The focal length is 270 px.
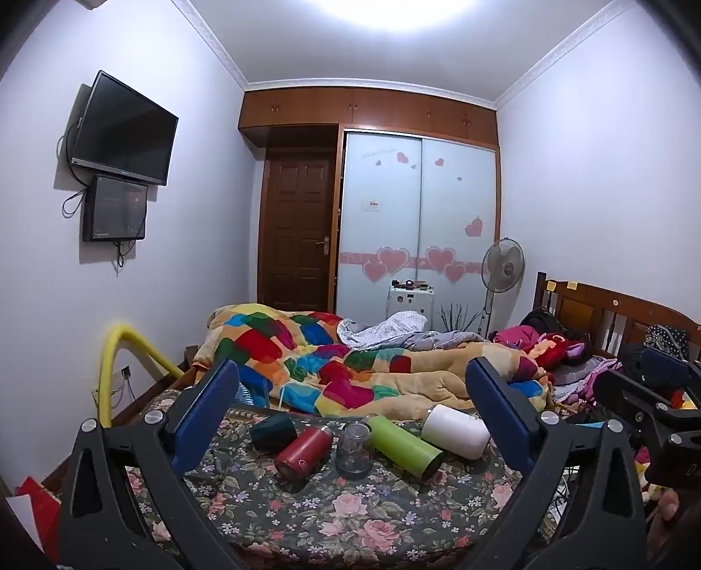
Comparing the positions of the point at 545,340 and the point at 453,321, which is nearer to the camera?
the point at 545,340

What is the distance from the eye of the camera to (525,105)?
1.560 m

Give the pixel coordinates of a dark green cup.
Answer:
[273,432]

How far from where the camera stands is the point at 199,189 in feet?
5.762

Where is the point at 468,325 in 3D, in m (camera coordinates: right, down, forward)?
(1.108, 0.387, 2.378)

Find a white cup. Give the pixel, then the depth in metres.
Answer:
(456, 432), 0.432 metres

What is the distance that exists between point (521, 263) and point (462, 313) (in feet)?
2.541

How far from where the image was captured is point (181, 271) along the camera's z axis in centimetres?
166.3

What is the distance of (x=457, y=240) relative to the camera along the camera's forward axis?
235.0 centimetres

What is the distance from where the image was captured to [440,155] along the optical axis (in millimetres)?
2231

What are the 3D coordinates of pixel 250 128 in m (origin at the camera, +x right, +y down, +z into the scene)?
(-0.987, -1.540, 2.236)

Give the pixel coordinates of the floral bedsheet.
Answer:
(308,519)

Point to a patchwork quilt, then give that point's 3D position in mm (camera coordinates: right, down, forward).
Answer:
[316, 351], at (-142, 280, 1119)

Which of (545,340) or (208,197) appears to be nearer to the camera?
(545,340)

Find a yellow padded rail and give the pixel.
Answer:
[108, 369]

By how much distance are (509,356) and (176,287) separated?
1.944 metres

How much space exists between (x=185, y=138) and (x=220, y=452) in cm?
188.7

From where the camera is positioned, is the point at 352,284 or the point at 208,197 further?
the point at 352,284

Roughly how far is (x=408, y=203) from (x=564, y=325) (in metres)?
1.642

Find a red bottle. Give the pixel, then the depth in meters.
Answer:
(304, 451), 0.403 meters

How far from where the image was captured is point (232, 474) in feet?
1.219

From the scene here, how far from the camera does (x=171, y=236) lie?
149.4 cm

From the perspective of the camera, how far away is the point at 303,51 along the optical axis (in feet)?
5.197
